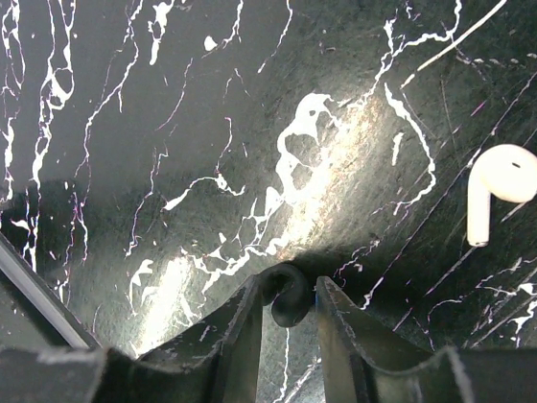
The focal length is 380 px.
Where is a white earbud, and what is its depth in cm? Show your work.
Position in the image: (508, 172)
Opposite edges: (467, 216), (530, 152)
Size in pixels = sqrt((530 - 467)^2 + (216 - 152)^2) = 90 px
Actual size ≈ 2.5 cm
Distance = focal length * actual size / size in pixels = 380 * 2.5 / 90 = 10.6 cm
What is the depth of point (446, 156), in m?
0.121
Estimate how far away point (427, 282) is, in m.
0.132
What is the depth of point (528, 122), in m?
0.109
